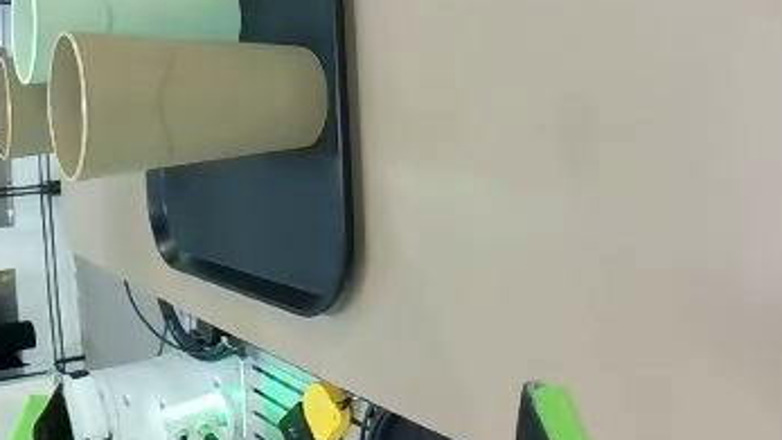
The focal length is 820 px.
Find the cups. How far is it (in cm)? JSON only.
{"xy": [197, 104], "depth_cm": 45.4}
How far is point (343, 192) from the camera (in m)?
0.480
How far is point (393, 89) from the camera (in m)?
0.450
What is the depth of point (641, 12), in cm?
30.0
